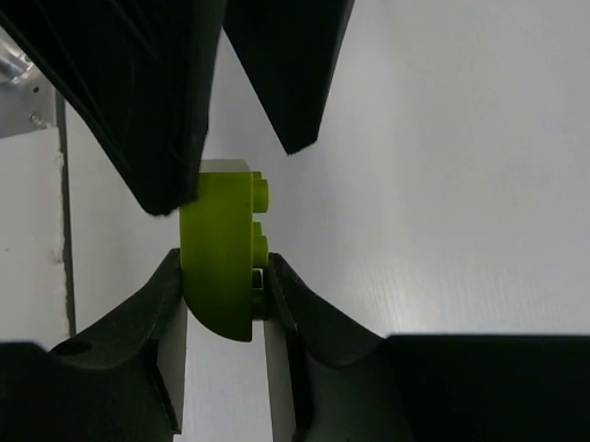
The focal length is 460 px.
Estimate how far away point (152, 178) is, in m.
0.10
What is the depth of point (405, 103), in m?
0.37
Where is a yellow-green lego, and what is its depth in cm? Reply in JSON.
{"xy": [222, 244], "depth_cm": 12.0}
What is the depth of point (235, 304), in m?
0.12
